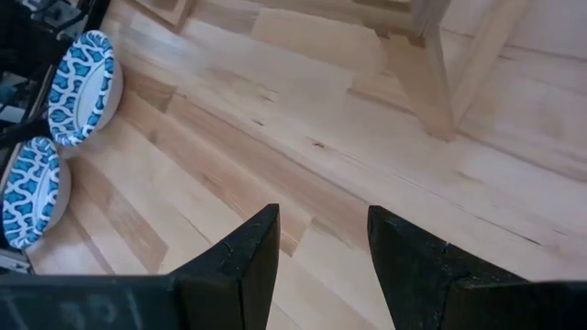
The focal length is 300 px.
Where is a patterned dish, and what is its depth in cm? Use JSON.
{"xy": [86, 87], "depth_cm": 51.9}
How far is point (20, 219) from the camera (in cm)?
50.1
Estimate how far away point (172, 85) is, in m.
0.40
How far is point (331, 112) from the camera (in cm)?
27.8
